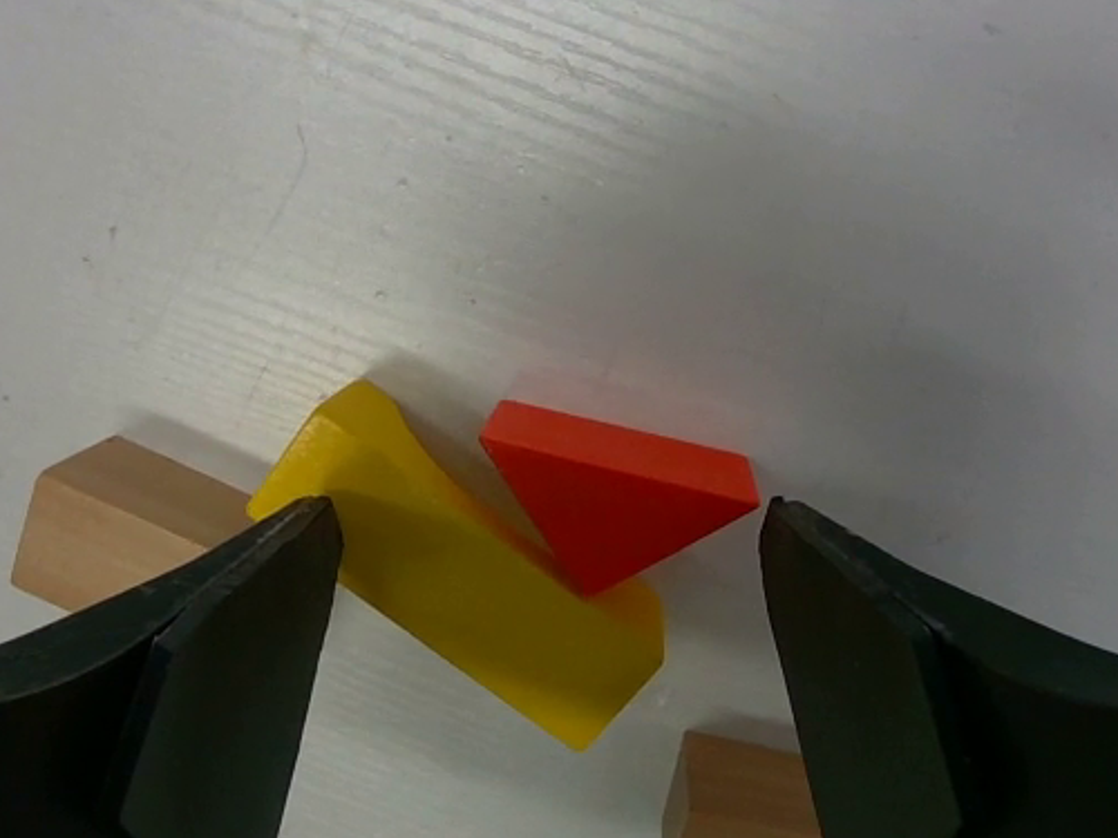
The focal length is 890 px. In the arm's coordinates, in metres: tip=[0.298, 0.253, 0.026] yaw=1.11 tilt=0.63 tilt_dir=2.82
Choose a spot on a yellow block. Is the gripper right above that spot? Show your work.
Yellow block: pixel (475, 591)
Where the gripper would land: (546, 514)
Offset right in the picture ≈ -0.013 m
Offset up in the picture ≈ -0.014 m
Picture right, in the arm's axes = (cos(yaw), sin(yaw)) = (cos(1.11), sin(1.11)) = (0.445, 0.896)
Picture up, in the arm's axes = (-sin(yaw), cos(yaw)) = (-0.896, 0.445)
Move = offset right * picture right + offset up * picture up = -0.013 * (0.445, 0.896) + (-0.014) * (-0.896, 0.445) = (0.007, -0.018) m
Target = tip + move = (0.298, 0.253) + (0.007, -0.018) = (0.305, 0.235) m
Distance to move = sqrt(0.007^2 + (-0.018)^2) = 0.019 m
Lined up (within 0.02 m)? 0.019 < 0.02, so yes
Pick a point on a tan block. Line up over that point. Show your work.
Tan block: pixel (117, 512)
Where the gripper would land: (546, 514)
Offset right in the picture ≈ -0.077 m
Offset up in the picture ≈ -0.002 m
Picture right, in the arm's axes = (cos(yaw), sin(yaw)) = (cos(1.11), sin(1.11)) = (0.445, 0.896)
Picture up, in the arm's axes = (-sin(yaw), cos(yaw)) = (-0.896, 0.445)
Move = offset right * picture right + offset up * picture up = -0.077 * (0.445, 0.896) + (-0.002) * (-0.896, 0.445) = (-0.032, -0.070) m
Target = tip + move = (0.298, 0.253) + (-0.032, -0.070) = (0.266, 0.183) m
Distance to move = sqrt((-0.032)^2 + (-0.070)^2) = 0.077 m
Lined up before moving (within 0.02 m)? 0.077 >= 0.02, so no
